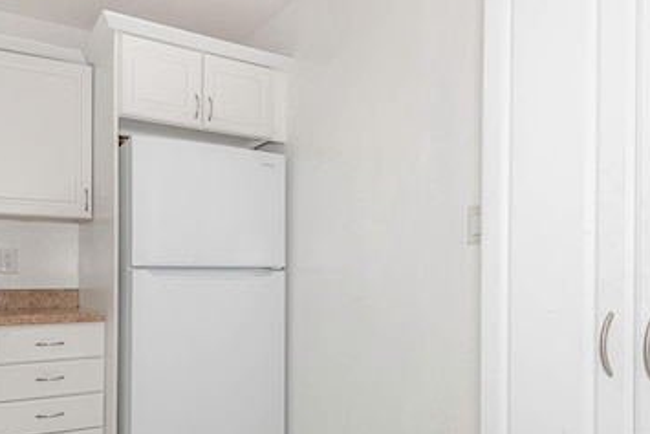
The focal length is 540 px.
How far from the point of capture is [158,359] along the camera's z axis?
223 centimetres

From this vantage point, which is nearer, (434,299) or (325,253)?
(434,299)

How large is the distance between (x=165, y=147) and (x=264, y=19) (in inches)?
44.6

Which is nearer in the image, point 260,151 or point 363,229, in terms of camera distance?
point 363,229

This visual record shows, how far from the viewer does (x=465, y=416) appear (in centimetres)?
180

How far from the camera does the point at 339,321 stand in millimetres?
2382

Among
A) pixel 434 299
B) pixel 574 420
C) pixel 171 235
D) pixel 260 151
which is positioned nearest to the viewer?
pixel 574 420

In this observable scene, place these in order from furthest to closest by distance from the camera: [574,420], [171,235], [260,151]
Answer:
[260,151] → [171,235] → [574,420]

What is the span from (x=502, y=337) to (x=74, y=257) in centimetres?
236

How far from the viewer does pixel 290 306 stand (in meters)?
2.69

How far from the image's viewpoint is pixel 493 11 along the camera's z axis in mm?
1472

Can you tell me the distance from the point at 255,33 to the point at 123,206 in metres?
1.41

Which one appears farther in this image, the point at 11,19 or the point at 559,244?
the point at 11,19

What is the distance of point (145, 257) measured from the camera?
2240 mm

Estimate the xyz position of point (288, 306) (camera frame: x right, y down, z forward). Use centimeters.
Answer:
(-19, 46, 270)

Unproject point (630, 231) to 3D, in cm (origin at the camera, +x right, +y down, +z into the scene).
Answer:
(61, 4, 119)

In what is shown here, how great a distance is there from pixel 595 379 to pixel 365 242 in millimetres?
1178

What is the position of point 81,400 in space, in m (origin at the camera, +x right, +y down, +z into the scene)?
(-1.10, 0.82, 2.25)

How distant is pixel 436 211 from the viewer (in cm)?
198

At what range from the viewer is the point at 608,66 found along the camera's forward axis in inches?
49.4

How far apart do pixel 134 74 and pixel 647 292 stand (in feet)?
6.85

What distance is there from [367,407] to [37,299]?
1.82 m

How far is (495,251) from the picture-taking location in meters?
1.40
